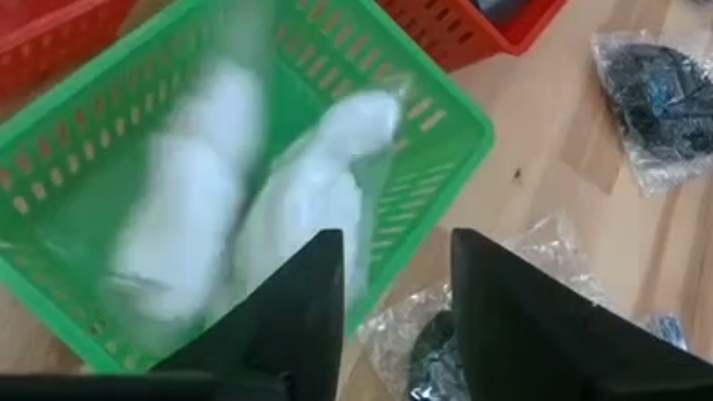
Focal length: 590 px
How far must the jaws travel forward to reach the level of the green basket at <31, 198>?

3.1 in.

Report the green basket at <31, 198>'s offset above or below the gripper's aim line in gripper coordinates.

Down: 0.9 in.

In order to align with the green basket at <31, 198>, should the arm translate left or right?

Left.

